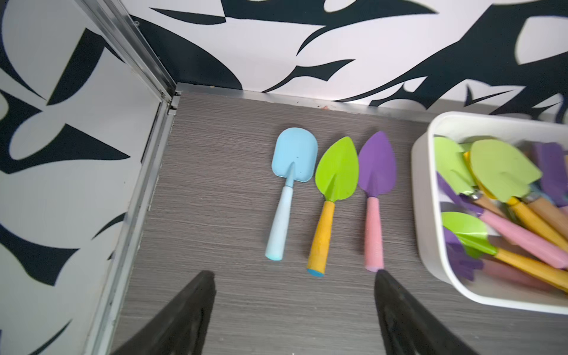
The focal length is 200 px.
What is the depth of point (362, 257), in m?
0.309
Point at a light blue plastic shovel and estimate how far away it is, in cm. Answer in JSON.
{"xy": [294, 157], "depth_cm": 33.5}
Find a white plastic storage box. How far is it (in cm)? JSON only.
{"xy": [458, 126], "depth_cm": 32.0}
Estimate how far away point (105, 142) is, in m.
0.308
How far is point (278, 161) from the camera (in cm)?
32.9
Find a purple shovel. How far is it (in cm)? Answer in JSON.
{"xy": [377, 163], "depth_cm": 34.6}
